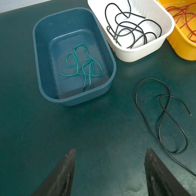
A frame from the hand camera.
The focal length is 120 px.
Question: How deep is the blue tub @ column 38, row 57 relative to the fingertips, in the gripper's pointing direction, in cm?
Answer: about 21.3 cm

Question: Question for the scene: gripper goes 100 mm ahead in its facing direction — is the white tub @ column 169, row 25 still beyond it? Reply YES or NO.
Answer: YES

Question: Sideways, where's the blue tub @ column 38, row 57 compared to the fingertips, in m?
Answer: left 0.155 m

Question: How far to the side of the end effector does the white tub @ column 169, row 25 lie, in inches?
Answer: right 6.1 in

